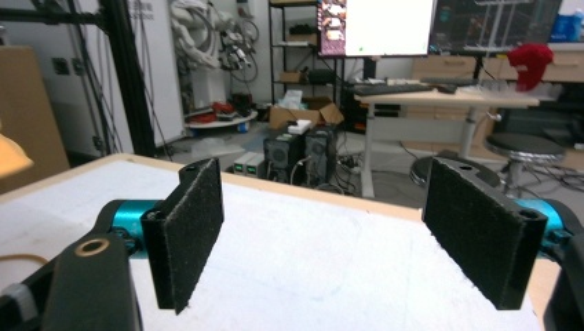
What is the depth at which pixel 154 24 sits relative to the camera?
2.235 m

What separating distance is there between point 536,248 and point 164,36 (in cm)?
269.9

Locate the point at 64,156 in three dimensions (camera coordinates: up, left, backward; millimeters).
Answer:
(52, 1405, -1830)

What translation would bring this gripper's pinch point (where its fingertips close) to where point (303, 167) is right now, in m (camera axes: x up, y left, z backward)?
(-0.011, -0.067, -1.831)

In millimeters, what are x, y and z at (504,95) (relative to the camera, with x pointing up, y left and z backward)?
(321, -988, -1380)

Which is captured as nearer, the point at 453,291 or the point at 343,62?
the point at 453,291

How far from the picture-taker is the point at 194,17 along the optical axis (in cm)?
286.1

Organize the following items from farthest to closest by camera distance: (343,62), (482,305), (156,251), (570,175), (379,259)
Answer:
1. (343,62)
2. (570,175)
3. (379,259)
4. (482,305)
5. (156,251)

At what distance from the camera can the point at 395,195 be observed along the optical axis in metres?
1.910

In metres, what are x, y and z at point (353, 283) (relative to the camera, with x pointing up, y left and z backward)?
(-0.137, -0.071, -0.346)

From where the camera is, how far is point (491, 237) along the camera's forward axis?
73mm

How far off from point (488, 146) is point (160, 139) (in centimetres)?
229.7

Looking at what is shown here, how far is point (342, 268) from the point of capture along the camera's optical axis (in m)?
0.369

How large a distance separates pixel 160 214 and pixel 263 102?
12.056ft

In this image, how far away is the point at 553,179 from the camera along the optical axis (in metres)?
2.088

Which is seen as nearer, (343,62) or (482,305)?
(482,305)

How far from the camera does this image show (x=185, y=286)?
2.95 inches

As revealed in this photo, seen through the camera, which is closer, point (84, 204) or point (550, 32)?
point (84, 204)

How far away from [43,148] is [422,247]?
2099mm

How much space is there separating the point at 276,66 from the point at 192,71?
95.7 centimetres

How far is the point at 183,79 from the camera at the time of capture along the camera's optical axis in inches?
119.34

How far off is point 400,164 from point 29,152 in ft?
7.967

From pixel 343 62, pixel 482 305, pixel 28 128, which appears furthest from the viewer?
pixel 343 62

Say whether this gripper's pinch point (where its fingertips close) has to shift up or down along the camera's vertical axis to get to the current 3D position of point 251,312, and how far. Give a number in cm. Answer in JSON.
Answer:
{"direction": "down", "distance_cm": 14.7}

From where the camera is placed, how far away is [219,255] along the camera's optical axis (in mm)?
393

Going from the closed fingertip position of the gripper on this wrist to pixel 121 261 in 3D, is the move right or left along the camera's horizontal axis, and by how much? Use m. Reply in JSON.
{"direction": "left", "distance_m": 0.041}

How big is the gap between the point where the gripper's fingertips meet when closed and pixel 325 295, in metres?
0.259
